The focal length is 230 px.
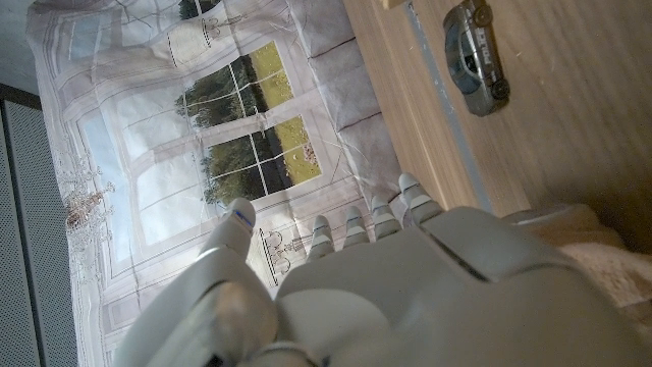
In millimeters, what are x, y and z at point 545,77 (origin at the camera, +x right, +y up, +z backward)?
(125, 57, -127)

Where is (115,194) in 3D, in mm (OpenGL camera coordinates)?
(-511, -12, -563)

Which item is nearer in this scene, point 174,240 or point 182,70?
point 174,240

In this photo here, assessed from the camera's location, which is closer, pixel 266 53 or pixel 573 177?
pixel 573 177

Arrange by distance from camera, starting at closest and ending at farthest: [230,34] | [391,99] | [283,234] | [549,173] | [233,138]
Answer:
[549,173] → [391,99] → [283,234] → [233,138] → [230,34]

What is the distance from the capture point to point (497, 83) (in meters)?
0.152

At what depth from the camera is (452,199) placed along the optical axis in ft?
0.957

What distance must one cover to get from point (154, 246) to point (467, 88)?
1.978 ft

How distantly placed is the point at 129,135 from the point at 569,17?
718 mm

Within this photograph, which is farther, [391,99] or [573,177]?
[391,99]

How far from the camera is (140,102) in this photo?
55.5 centimetres

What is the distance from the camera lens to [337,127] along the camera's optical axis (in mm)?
513

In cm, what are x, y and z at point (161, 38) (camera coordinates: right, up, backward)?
(-44.6, 38.6, -63.2)

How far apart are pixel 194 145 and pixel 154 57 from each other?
0.306 meters

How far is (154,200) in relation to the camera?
0.500m

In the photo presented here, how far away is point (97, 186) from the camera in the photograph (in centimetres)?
57.8

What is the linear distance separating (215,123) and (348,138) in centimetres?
31.4

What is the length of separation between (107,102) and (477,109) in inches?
30.76

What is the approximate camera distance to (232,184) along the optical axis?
1.621 ft

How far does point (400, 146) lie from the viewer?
17.56 inches

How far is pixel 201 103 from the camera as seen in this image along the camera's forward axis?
55.3cm

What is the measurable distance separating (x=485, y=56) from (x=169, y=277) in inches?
23.70

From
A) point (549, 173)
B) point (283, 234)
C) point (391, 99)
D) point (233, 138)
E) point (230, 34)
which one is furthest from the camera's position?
point (230, 34)
